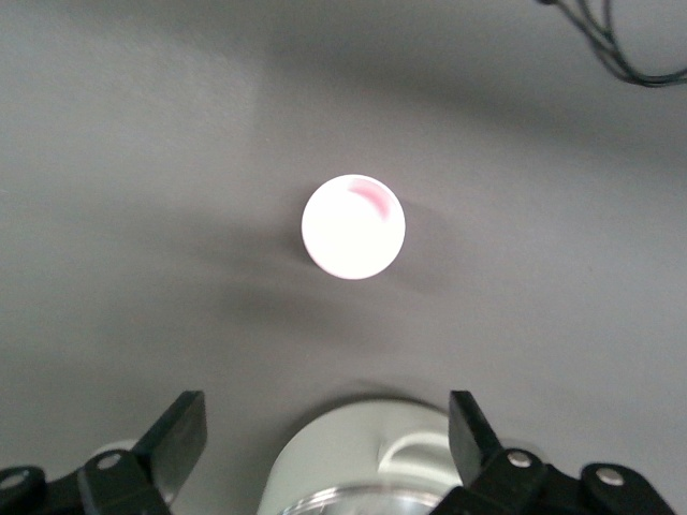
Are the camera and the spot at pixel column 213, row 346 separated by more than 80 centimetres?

no

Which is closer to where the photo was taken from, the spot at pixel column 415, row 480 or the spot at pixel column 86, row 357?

the spot at pixel column 415, row 480

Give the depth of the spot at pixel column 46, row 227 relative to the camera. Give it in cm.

41.6 centimetres

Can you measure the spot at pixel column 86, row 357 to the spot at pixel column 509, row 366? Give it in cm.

44.1 centimetres

